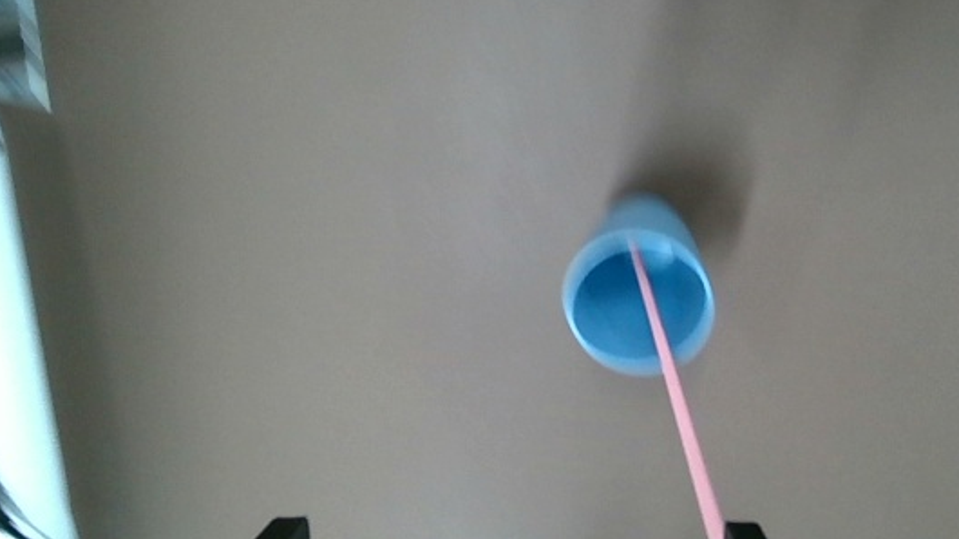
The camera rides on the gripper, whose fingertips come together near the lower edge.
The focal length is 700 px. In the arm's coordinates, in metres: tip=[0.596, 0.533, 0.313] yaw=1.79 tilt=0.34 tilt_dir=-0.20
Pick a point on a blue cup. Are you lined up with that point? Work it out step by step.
Blue cup: pixel (605, 306)
Going straight down, the gripper lands at: (619, 170)
Gap right in the image ≈ -0.004 m
Gap up in the image ≈ -0.067 m
Image right, in the arm's axes = (cos(yaw), sin(yaw)) = (cos(1.79), sin(1.79)) = (-0.217, 0.976)
Image up, in the arm's axes = (-sin(yaw), cos(yaw)) = (-0.976, -0.217)
Move = gap right × image right + gap up × image up = -0.004 × (-0.217, 0.976) + (-0.067) × (-0.976, -0.217) = (0.066, 0.011) m
Goal = tip + move = (0.596, 0.533) + (0.066, 0.011) = (0.662, 0.544) m
Distance to move = √(0.066² + 0.011²) = 0.067 m
Lined up (within 0.02 m)? 0.067 ≥ 0.02, so no
